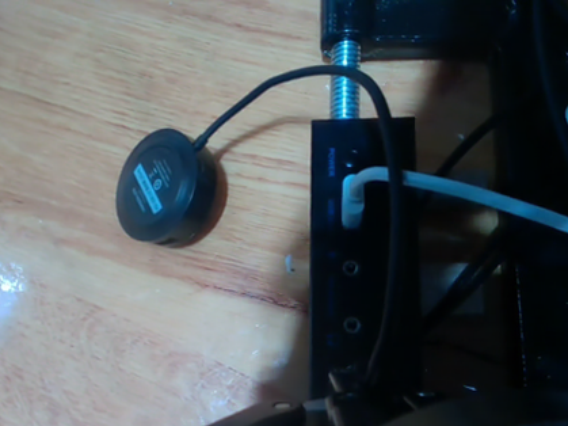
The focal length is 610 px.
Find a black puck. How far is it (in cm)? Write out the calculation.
Position in the image: (166, 187)
Edge pixels: (158, 243), (177, 132)
Apparent size = √((177 - 158)² + (243 - 132)²) = 113 px
Actual size ≈ 5.8 cm
Depth = focal length · actual size / apparent size = 610 · 5.8 / 113 = 31.3 cm
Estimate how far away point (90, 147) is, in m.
0.36
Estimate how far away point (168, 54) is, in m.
0.36
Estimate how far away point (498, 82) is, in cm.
32.5
